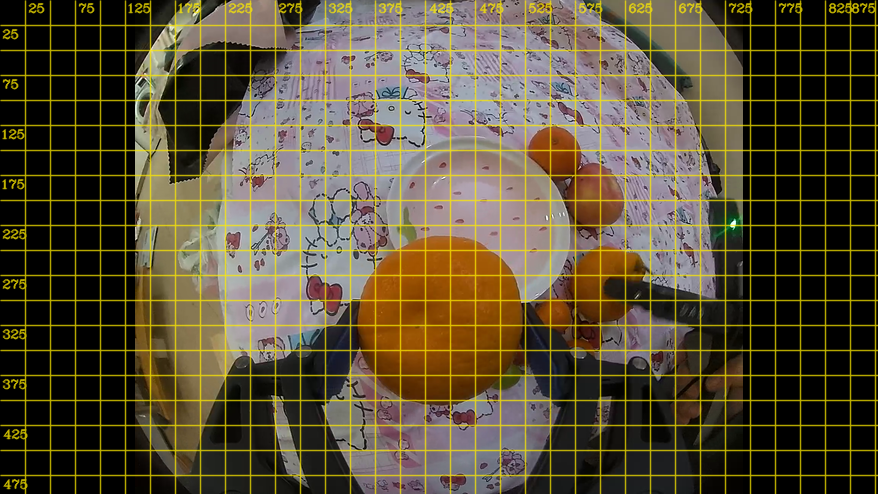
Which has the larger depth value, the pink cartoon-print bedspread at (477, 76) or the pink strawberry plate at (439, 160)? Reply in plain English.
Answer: Farther: the pink cartoon-print bedspread
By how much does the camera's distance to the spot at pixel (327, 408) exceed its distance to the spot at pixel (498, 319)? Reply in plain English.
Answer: I'd say 8.7 cm.
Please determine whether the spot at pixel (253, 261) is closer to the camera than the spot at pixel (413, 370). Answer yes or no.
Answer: no
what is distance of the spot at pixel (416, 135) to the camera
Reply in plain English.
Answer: Maybe 27.8 cm.
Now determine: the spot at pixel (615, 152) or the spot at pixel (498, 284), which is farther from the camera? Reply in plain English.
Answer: I'd go with the spot at pixel (615, 152).
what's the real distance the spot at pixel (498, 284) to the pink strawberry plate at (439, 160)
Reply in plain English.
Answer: Straight line: 20.7 cm.
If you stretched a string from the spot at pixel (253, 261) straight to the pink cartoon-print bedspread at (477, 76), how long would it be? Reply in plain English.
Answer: About 44.4 cm, straight-line.
